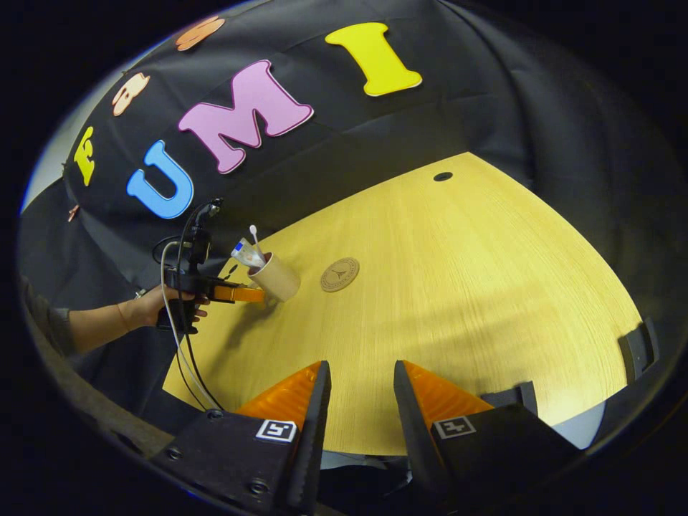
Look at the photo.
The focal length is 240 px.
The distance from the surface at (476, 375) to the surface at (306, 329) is 0.279 m.
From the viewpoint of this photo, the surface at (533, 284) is 0.203 m away.
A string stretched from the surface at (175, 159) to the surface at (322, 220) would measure 0.594 m.
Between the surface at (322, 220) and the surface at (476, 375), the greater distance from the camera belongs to the surface at (322, 220).
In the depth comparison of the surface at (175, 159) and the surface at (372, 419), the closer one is the surface at (372, 419).
